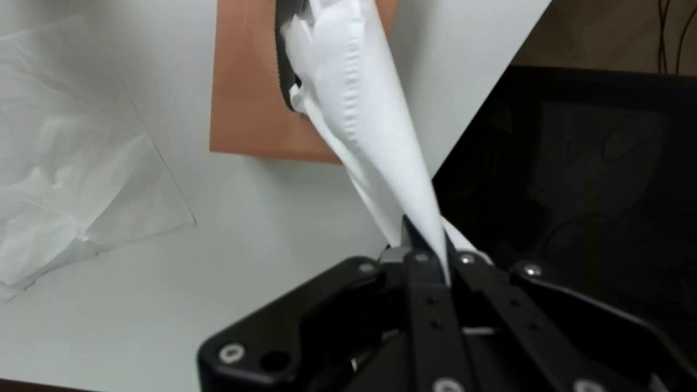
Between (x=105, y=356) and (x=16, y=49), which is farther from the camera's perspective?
(x=105, y=356)

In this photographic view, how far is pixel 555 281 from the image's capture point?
11.4cm

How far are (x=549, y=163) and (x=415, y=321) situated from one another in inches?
20.90

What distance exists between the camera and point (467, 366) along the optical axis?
0.243 feet

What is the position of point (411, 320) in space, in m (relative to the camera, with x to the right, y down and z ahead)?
(0.014, 0.028, 0.090)

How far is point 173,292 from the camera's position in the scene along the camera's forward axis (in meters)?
0.481

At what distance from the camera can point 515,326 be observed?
88 mm

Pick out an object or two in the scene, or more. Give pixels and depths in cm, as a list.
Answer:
- white tissue paper (375,109): 15.5 cm

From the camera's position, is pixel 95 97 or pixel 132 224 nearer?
pixel 95 97

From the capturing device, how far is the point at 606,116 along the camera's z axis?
473 mm

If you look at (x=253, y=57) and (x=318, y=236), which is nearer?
(x=253, y=57)

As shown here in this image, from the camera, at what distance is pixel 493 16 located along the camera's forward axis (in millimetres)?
411

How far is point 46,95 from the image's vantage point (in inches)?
13.97

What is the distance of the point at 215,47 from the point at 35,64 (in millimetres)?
203

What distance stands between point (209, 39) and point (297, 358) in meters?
0.350

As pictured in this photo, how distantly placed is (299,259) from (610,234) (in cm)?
39.4

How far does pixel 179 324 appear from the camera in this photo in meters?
0.504

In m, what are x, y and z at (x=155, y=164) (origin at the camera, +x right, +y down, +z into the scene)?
(-0.198, -0.034, 0.406)
